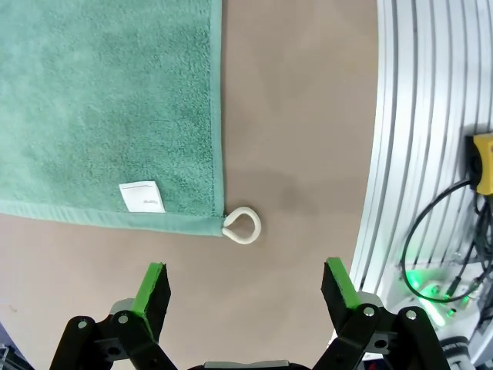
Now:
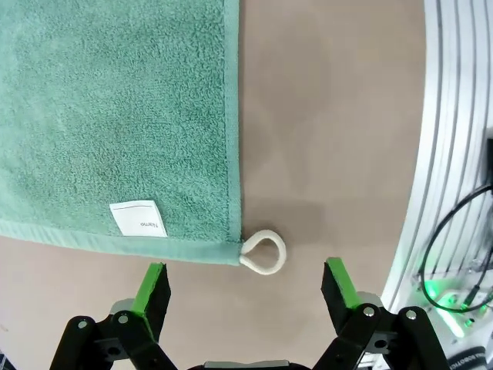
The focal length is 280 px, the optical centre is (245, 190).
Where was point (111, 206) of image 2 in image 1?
[120, 186]
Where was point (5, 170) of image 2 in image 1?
[29, 158]
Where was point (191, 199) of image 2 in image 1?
[184, 180]
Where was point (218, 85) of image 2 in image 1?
[205, 91]
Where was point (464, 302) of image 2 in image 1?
[447, 293]
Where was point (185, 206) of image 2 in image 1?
[179, 186]
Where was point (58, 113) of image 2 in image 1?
[78, 111]
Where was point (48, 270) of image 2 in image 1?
[62, 245]
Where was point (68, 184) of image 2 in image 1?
[84, 169]
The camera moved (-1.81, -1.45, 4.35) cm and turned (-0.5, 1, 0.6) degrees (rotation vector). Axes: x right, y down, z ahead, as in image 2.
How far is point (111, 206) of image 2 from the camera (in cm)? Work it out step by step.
Same point in image 1: (120, 186)
Lens distortion: too large to triangulate
Estimated depth ≈ 17.9 cm
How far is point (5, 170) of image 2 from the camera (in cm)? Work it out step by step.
Same point in image 1: (29, 158)
Lens distortion: too large to triangulate
Estimated depth ≈ 17.5 cm
